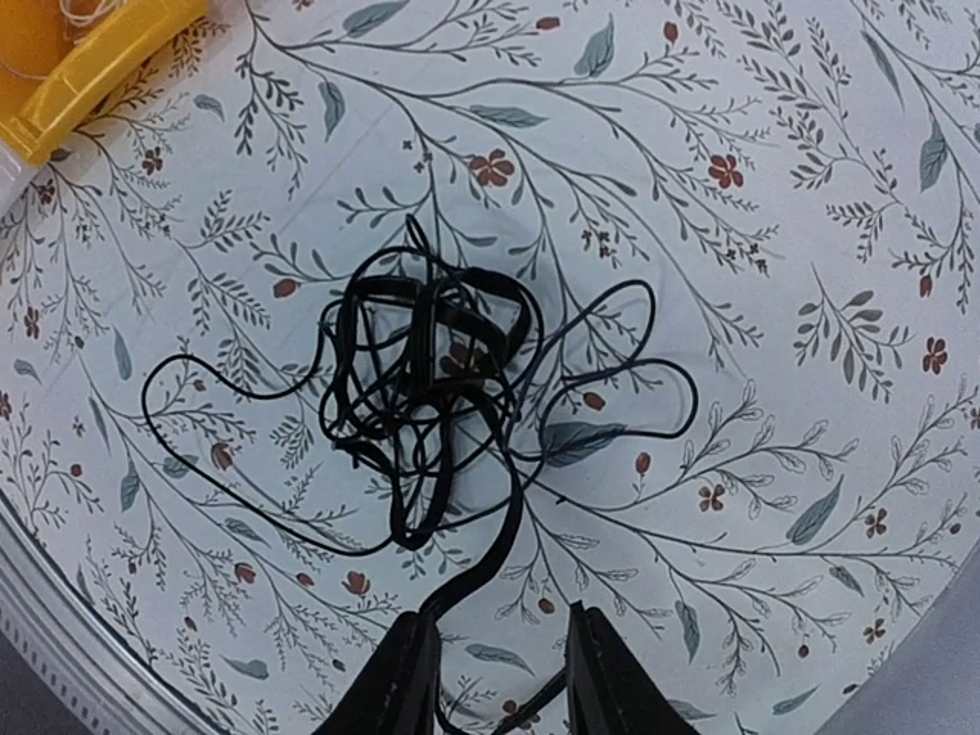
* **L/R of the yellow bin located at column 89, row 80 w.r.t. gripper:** Left
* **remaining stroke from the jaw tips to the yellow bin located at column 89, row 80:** 14.0 cm
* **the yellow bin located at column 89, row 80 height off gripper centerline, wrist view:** 13.4 cm up
